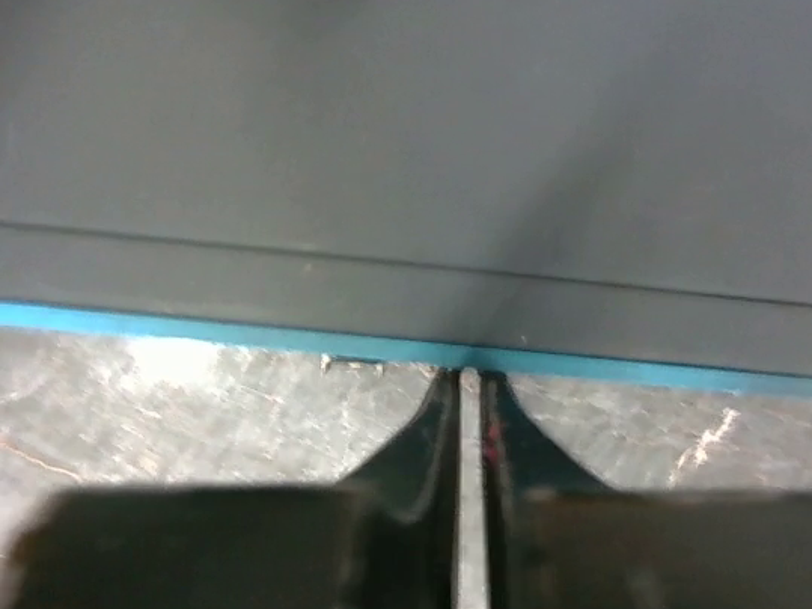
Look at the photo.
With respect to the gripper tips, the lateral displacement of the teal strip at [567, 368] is 2.1 centimeters right.
